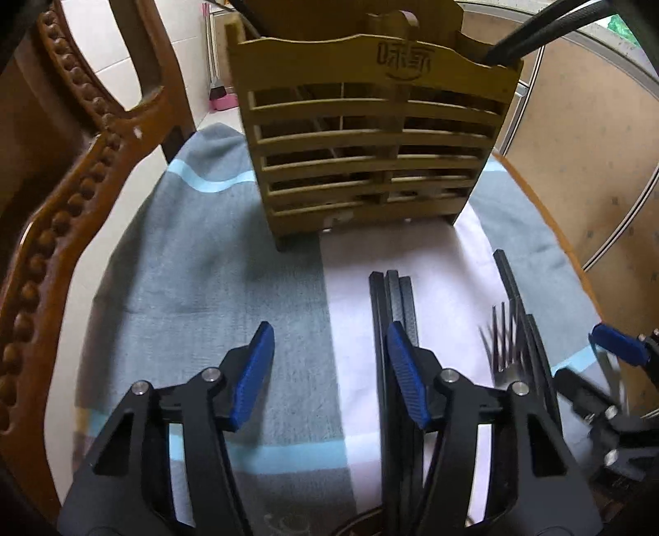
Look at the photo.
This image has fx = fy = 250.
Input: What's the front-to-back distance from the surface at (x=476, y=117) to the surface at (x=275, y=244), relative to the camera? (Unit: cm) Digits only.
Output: 6.1
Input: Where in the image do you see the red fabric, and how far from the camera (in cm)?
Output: can't see any red fabric
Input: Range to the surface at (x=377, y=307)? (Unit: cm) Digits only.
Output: 14.0
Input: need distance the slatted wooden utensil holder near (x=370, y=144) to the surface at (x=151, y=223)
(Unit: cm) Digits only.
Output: 16.7
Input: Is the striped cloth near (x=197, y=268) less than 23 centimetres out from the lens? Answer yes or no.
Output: yes
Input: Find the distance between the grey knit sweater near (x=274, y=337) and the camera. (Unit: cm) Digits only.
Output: not found
